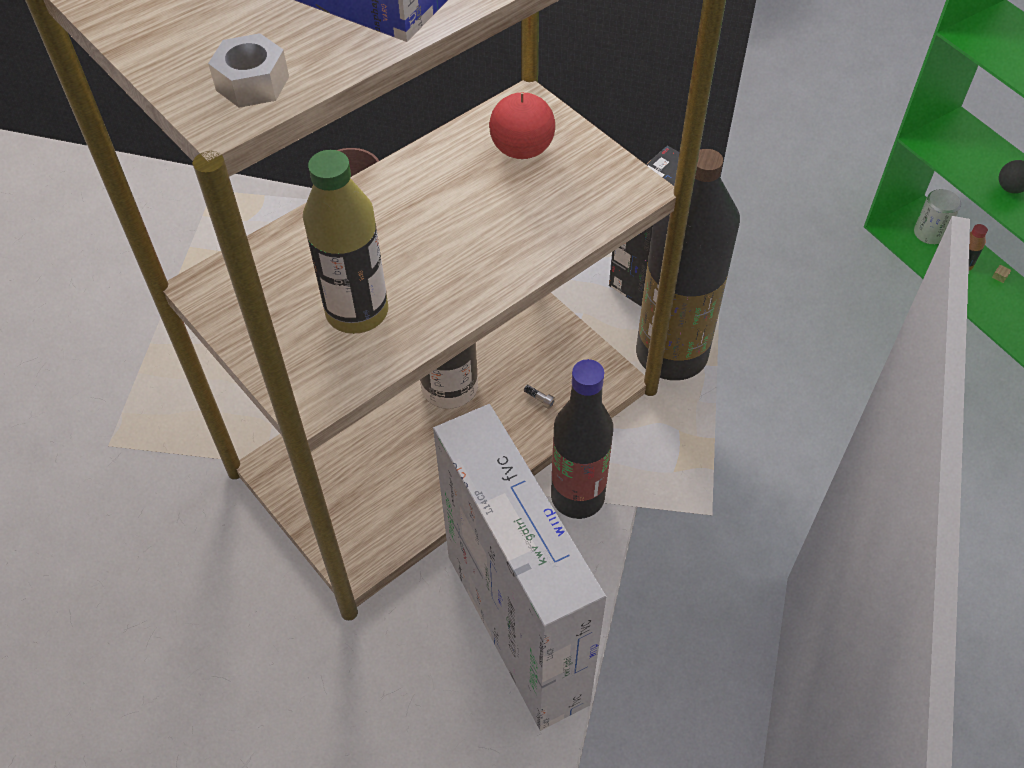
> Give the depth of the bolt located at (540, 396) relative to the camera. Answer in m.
1.26
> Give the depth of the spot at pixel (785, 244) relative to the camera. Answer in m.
2.53
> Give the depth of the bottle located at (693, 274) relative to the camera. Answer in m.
1.15
